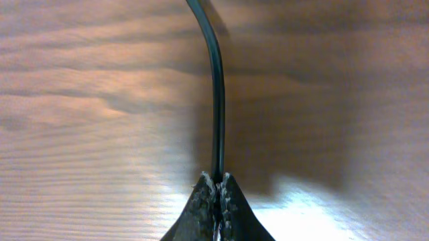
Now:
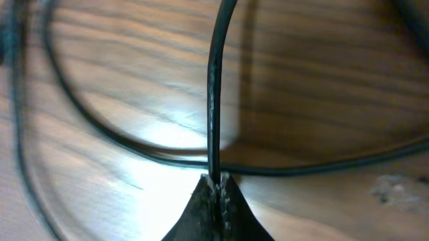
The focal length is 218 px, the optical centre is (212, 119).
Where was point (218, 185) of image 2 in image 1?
on the gripper
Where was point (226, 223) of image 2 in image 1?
on the gripper
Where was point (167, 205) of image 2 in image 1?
out of view
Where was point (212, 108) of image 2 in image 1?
moved
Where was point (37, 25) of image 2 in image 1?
out of view
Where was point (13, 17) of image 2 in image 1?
out of view
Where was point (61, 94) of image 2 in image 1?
out of view
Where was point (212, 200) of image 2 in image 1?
on the gripper
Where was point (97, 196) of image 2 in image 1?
out of view
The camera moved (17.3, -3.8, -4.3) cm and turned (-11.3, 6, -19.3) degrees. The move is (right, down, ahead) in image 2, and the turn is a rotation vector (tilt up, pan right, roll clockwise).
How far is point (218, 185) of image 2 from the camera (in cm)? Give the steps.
In image 1: it moves with the camera, so can't triangulate
Depth by eye: about 8.7 cm
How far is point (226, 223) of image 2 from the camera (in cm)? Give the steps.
In image 1: it moves with the camera, so can't triangulate
Depth by eye: about 6.0 cm
